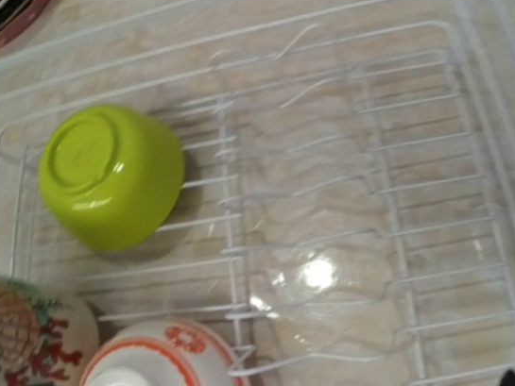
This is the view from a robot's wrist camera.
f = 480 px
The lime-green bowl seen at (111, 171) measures 3.9 inches across.
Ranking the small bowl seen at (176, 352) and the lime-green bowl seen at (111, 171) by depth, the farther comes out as the lime-green bowl.
